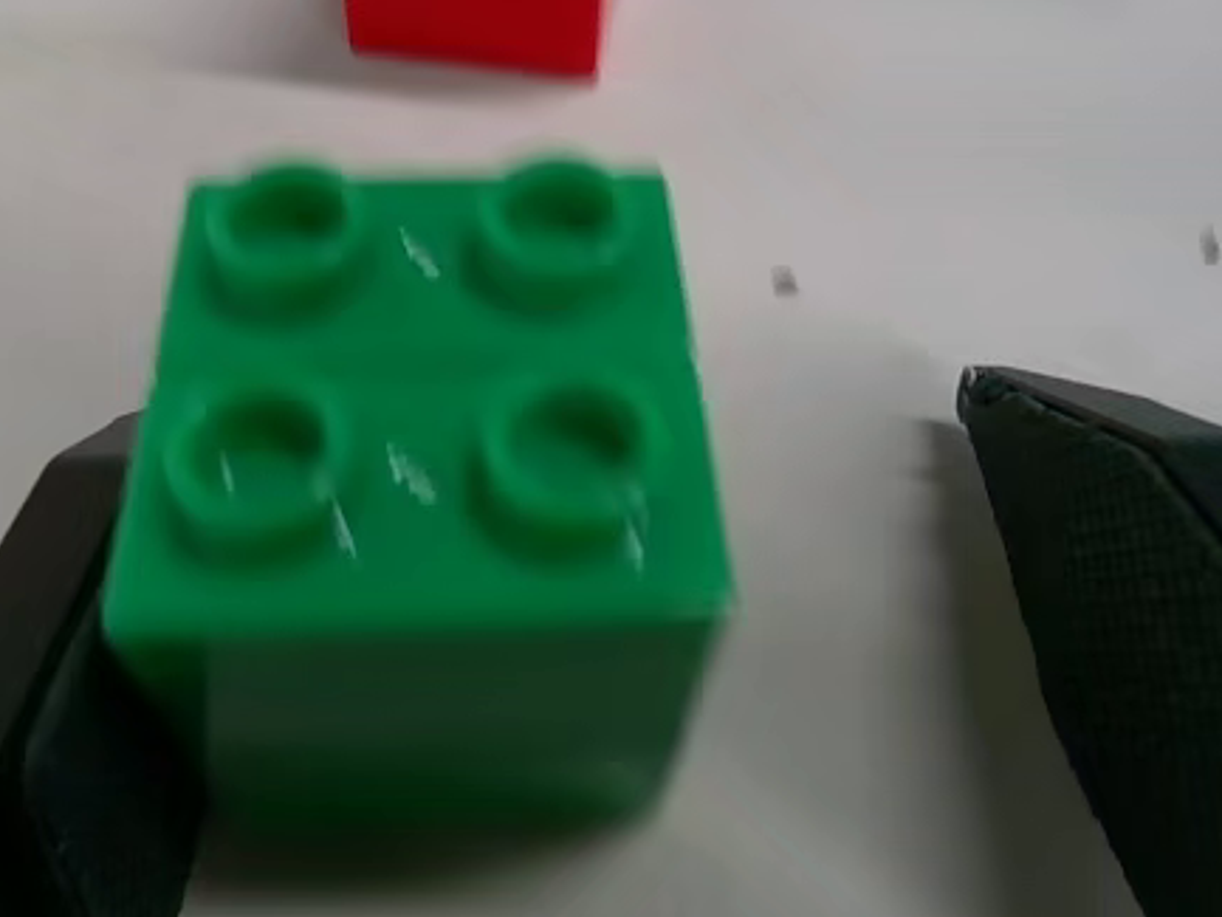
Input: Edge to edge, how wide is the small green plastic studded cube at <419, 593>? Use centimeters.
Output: 3.3cm wide.
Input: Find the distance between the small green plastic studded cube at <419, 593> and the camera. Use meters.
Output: Roughly 0.059m from the viewpoint.
